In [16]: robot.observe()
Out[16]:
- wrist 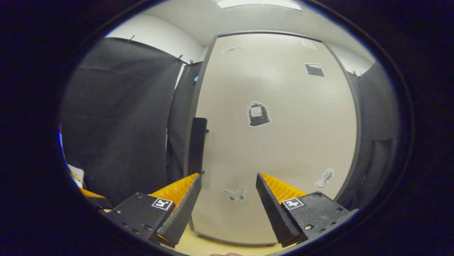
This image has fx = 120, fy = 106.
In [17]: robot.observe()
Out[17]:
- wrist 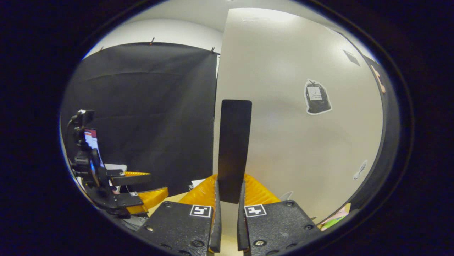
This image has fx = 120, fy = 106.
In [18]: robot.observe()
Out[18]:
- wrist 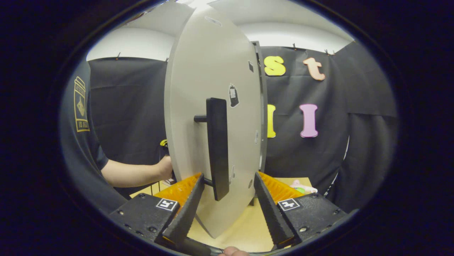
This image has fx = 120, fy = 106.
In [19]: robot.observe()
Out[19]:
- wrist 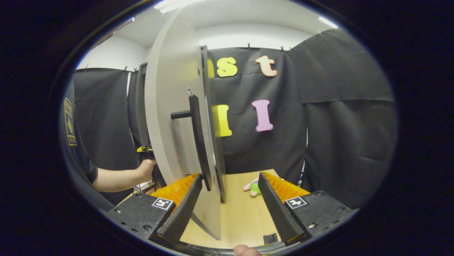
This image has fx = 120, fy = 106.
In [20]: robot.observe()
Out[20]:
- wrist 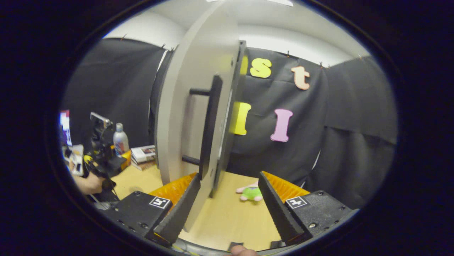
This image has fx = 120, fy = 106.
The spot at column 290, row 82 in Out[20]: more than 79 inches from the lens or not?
no

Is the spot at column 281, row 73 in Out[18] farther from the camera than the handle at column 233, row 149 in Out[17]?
yes

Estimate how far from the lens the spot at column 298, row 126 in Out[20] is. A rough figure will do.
~34 inches

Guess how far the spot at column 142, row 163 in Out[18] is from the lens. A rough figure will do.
~30 inches

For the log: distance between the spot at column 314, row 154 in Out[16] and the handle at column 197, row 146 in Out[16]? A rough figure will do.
~9 inches

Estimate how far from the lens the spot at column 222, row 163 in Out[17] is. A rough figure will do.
~5 inches

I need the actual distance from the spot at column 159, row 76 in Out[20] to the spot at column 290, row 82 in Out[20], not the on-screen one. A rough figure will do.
~48 inches

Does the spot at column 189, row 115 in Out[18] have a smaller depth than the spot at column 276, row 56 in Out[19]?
yes

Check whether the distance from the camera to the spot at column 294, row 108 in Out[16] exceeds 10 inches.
no

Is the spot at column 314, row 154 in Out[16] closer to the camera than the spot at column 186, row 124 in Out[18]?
no

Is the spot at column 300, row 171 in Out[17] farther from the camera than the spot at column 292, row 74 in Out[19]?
no

